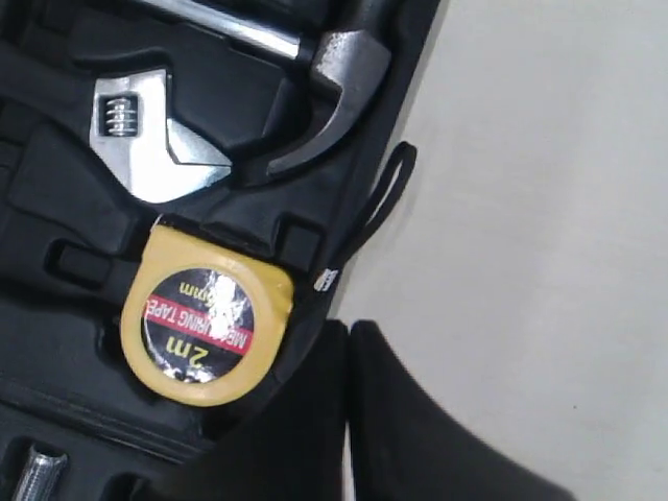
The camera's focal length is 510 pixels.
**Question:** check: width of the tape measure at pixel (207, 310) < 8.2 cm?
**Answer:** Yes.

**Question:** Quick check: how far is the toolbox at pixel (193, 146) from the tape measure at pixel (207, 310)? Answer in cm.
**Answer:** About 6.1 cm.

